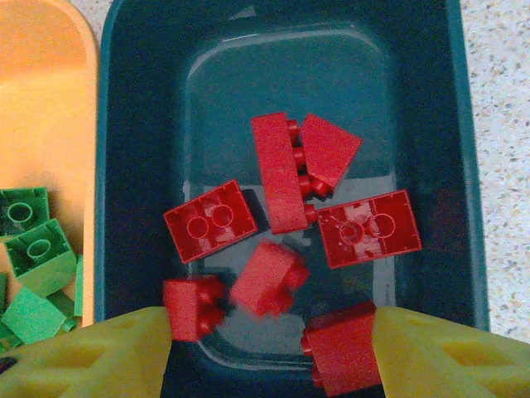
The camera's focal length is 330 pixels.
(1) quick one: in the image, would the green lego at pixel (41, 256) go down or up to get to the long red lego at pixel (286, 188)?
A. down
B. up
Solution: B
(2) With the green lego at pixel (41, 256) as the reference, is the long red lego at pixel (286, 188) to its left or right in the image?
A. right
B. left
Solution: A
